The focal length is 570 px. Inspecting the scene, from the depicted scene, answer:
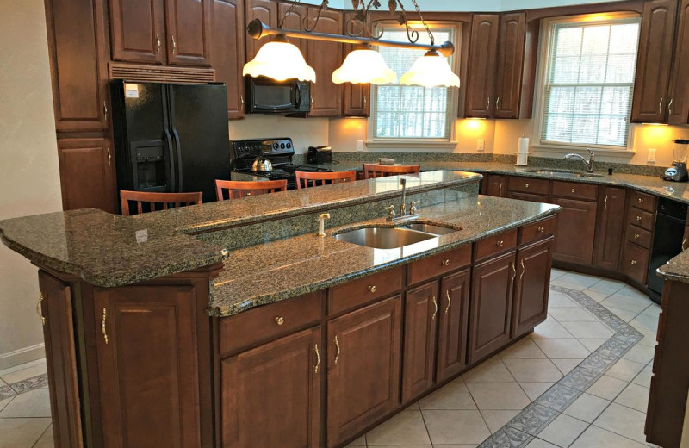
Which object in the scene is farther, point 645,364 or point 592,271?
point 592,271

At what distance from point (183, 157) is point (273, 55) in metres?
2.20

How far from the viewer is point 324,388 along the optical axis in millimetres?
2369

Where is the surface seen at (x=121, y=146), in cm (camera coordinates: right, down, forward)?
(-160, -56, 409)

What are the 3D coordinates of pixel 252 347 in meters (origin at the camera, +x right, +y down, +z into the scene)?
(-0.33, 0.45, 2.06)

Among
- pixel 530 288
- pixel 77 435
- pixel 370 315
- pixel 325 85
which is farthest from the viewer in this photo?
pixel 325 85

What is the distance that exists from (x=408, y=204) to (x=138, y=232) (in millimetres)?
1996

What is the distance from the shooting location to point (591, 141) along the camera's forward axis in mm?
5906

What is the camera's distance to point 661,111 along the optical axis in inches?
197

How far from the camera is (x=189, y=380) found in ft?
6.27

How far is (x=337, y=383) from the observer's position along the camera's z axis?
2414 mm

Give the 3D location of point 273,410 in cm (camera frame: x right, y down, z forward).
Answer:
(-27, 71, 218)

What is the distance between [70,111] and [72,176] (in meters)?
0.44

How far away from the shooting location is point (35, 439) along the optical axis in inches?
105

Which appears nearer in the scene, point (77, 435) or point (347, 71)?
point (77, 435)

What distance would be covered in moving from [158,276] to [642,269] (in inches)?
170

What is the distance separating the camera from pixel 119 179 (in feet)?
13.6

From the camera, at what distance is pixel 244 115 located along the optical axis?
17.1 feet

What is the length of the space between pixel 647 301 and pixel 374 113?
132 inches

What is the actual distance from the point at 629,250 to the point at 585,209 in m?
0.52

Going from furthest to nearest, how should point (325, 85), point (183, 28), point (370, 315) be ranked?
point (325, 85), point (183, 28), point (370, 315)

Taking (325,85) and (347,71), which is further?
(325,85)

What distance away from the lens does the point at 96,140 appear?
159 inches
